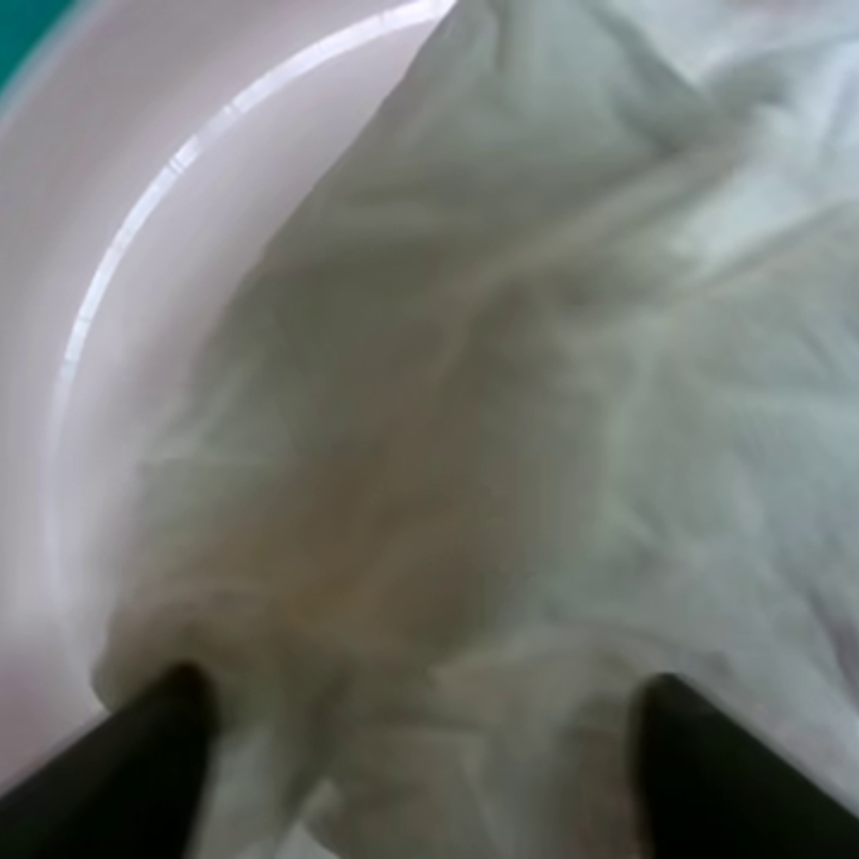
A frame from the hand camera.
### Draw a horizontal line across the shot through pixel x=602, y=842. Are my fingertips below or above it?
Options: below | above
above

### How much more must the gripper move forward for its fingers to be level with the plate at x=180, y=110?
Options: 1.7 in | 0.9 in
1.7 in

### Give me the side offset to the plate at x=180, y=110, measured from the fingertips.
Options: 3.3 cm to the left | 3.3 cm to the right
3.3 cm to the left

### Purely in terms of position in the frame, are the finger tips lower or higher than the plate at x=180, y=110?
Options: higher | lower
lower

